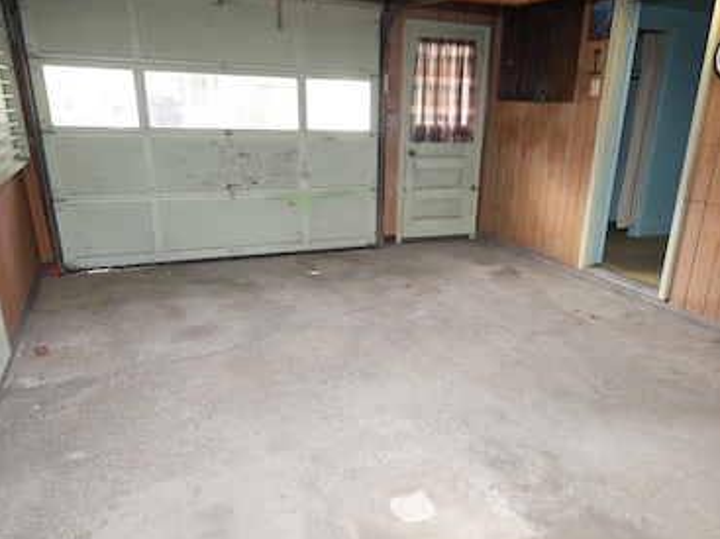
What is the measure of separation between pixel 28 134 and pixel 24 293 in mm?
1473

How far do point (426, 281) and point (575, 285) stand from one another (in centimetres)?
137

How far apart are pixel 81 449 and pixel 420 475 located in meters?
1.54

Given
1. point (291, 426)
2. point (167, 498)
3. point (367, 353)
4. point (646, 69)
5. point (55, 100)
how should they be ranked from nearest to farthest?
point (167, 498)
point (291, 426)
point (367, 353)
point (55, 100)
point (646, 69)

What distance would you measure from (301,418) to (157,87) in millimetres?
3640

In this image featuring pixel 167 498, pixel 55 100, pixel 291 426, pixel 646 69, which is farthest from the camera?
pixel 646 69

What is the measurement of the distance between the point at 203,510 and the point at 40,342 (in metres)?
2.17

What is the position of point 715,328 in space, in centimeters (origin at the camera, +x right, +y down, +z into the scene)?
(261, 43, 389)

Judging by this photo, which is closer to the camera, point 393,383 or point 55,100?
point 393,383

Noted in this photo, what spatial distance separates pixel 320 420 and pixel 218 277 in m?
2.70

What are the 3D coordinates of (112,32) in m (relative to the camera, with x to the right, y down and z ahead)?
(-2.00, -1.92, 5.00)

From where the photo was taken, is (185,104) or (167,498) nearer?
(167,498)

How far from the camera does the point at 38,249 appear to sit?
516 centimetres

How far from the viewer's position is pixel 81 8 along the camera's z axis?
16.1 feet

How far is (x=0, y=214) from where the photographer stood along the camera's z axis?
399 cm

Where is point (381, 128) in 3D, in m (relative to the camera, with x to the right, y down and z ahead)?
(0.25, -1.44, 6.01)

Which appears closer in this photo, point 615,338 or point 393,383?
point 393,383

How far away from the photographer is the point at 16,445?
2.62 meters

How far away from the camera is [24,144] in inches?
193

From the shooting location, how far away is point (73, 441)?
265 centimetres

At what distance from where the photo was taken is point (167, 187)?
542 centimetres

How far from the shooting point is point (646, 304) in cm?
445

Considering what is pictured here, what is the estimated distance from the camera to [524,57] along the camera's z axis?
5.76 m
